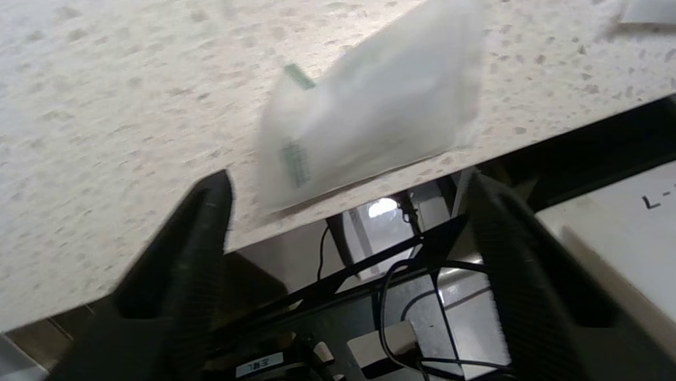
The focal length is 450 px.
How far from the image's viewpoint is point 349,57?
6.54 inches

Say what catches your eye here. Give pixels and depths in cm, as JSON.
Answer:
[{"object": "plainer packet", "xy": [370, 122], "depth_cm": 17.4}]

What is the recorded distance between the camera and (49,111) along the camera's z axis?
0.159 meters

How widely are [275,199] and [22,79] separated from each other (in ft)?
0.330

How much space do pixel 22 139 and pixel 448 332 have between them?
31.4 cm

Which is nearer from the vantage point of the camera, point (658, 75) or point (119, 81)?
point (119, 81)

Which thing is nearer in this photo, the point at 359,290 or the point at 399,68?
the point at 399,68

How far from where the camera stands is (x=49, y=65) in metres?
0.151

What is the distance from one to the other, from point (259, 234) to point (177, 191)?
0.134 feet

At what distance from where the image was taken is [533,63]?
0.180 meters

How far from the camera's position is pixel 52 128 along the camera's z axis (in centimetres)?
16.2

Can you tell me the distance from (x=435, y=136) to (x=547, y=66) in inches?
2.00

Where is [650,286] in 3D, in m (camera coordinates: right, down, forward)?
(0.184, 0.057, 0.270)

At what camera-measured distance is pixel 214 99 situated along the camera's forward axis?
0.166 m

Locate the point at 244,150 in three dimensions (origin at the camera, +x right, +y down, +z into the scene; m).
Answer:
(-0.038, -0.016, 0.179)

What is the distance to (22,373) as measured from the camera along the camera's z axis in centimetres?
58.3

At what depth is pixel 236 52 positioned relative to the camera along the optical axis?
0.521ft
